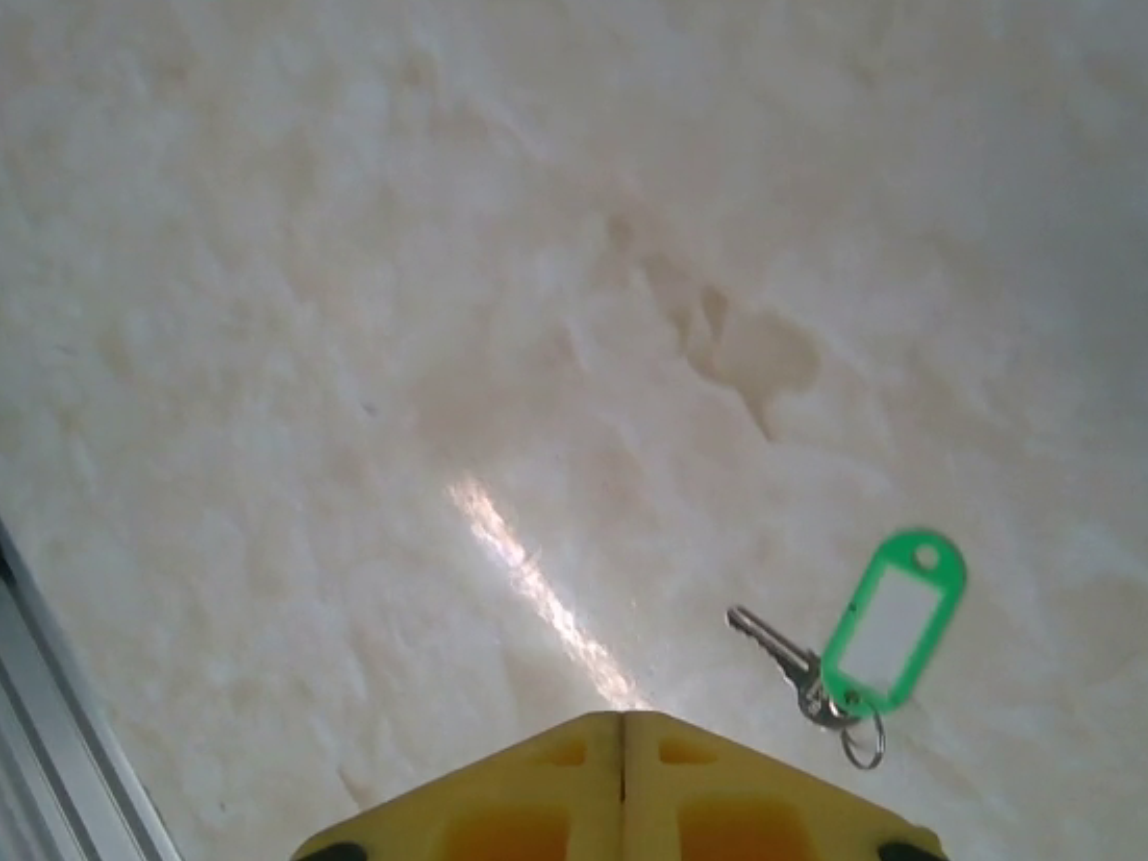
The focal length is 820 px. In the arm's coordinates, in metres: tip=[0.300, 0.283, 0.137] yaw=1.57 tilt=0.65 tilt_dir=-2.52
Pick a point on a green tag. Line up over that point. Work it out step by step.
Green tag: pixel (892, 620)
Going straight down, the gripper lands at: (828, 610)
Error right in the image ≈ 0.016 m
Error up in the image ≈ -0.002 m
Image right, in the arm's axes = (cos(yaw), sin(yaw)) = (cos(1.57), sin(1.57)) = (0.001, 1.000)
Image up, in the arm's axes = (-sin(yaw), cos(yaw)) = (-1.000, 0.001)
Move = error right × image right + error up × image up = 0.016 × (0.001, 1.000) + (-0.002) × (-1.000, 0.001) = (0.002, 0.016) m
New position = tip + move = (0.300, 0.283) + (0.002, 0.016) = (0.302, 0.299) m
Length of the move = √(0.002² + 0.016²) = 0.016 m
Lined up before the move (within 0.02 m)? 0.016 < 0.02, so yes
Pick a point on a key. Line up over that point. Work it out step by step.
Key: pixel (778, 651)
Going straight down, the gripper lands at: (828, 610)
Error right in the image ≈ -0.014 m
Error up in the image ≈ -0.011 m
Image right, in the arm's axes = (cos(yaw), sin(yaw)) = (cos(1.57), sin(1.57)) = (0.001, 1.000)
Image up, in the arm's axes = (-sin(yaw), cos(yaw)) = (-1.000, 0.001)
Move = error right × image right + error up × image up = -0.014 × (0.001, 1.000) + (-0.011) × (-1.000, 0.001) = (0.011, -0.014) m
New position = tip + move = (0.300, 0.283) + (0.011, -0.014) = (0.311, 0.269) m
Length of the move = √(0.011² + (-0.014)²) = 0.018 m
Lined up before the move (within 0.02 m)? 0.018 < 0.02, so yes
